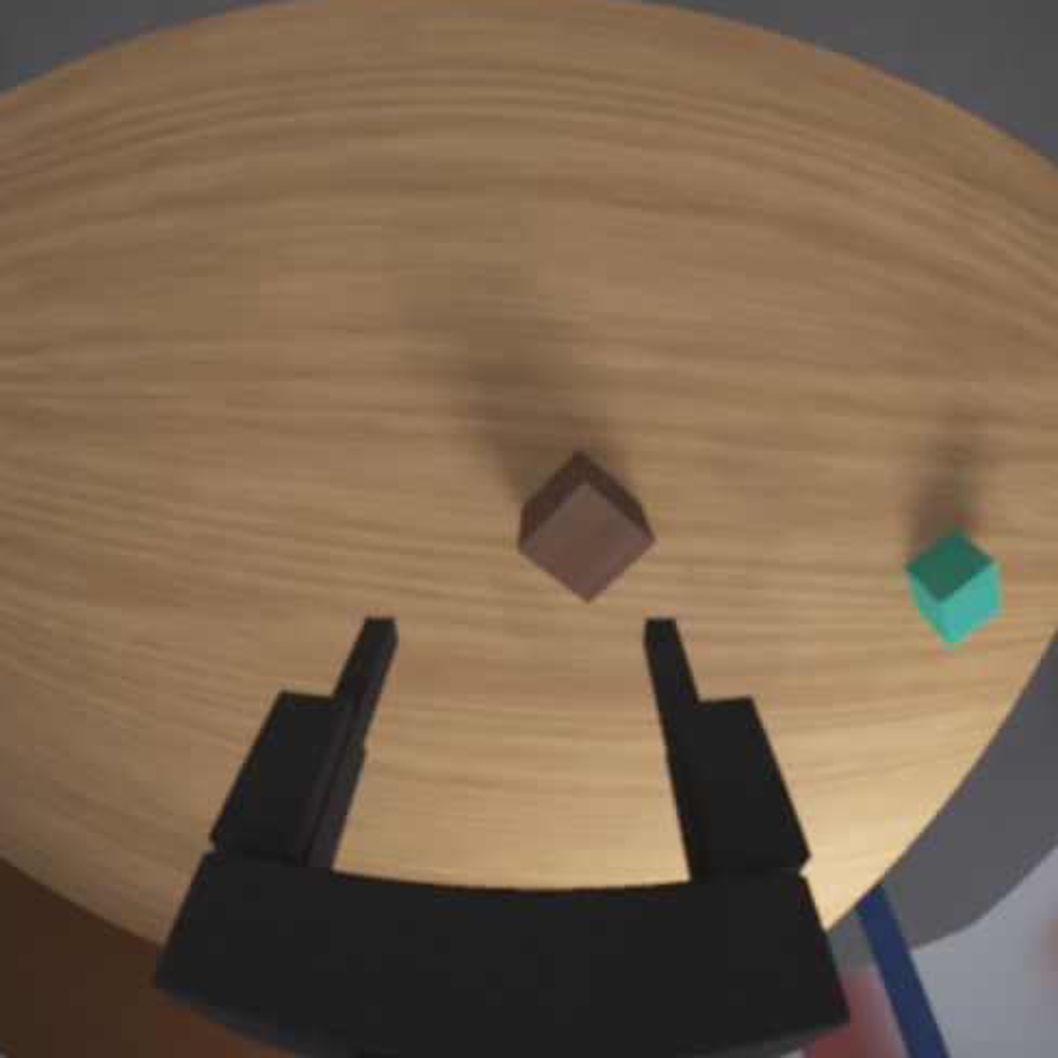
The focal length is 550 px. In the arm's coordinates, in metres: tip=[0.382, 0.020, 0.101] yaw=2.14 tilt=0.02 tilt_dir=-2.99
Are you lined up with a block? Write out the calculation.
Block: pixel (584, 527)
Going straight down, the gripper lands at: (526, 515)
Offset right in the image ≈ 0.023 m
Offset up in the image ≈ 0.012 m (as if seen from straight overhead; perspective puts the point's pixel below the landing spot)
Image right, in the arm's axes = (cos(yaw), sin(yaw)) = (cos(2.14), sin(2.14)) = (-0.539, 0.842)
Image up, in the arm's axes = (-sin(yaw), cos(yaw)) = (-0.842, -0.539)
Move = offset right × image right + offset up × image up = 0.023 × (-0.539, 0.842) + 0.012 × (-0.842, -0.539) = (-0.023, 0.013) m
New position = tip + move = (0.382, 0.020) + (-0.023, 0.013) = (0.359, 0.033) m
Distance to move = √((-0.023)² + 0.013²) = 0.026 m
Lined up (within 0.02 m)? 0.026 ≥ 0.02, so no
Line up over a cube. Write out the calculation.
Cube: pixel (955, 586)
Going straight down, the gripper lands at: (526, 515)
Offset right in the image ≈ 0.213 m
Offset up in the image ≈ -0.028 m
Image right, in the arm's axes = (cos(yaw), sin(yaw)) = (cos(2.14), sin(2.14)) = (-0.539, 0.842)
Image up, in the arm's axes = (-sin(yaw), cos(yaw)) = (-0.842, -0.539)
Move = offset right × image right + offset up × image up = 0.213 × (-0.539, 0.842) + (-0.028) × (-0.842, -0.539) = (-0.091, 0.194) m
New position = tip + move = (0.382, 0.020) + (-0.091, 0.194) = (0.291, 0.214) m
Distance to move = √((-0.091)² + 0.194²) = 0.214 m
Lined up before the move (within 0.02 m)? 0.214 ≥ 0.02, so no
